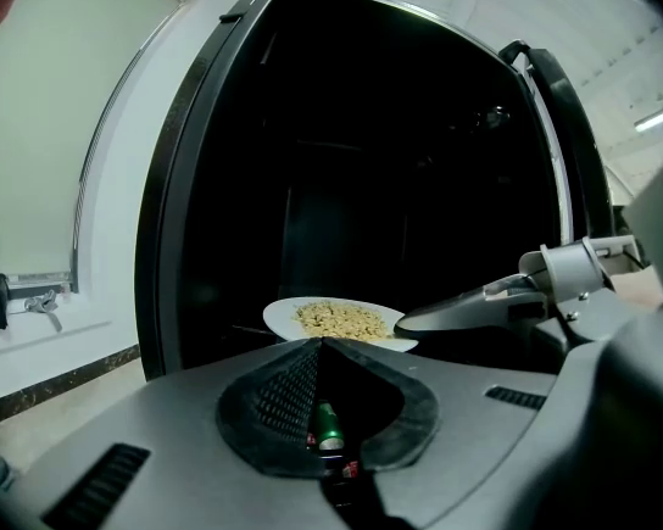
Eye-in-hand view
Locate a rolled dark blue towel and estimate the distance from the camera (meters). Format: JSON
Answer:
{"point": null, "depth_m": null}
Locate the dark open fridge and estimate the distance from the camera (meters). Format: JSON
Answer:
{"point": [360, 162], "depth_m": 0.387}
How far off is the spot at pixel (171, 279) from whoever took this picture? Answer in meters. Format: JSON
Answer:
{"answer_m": 0.081}
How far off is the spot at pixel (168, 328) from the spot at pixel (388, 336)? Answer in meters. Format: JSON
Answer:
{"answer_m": 0.153}
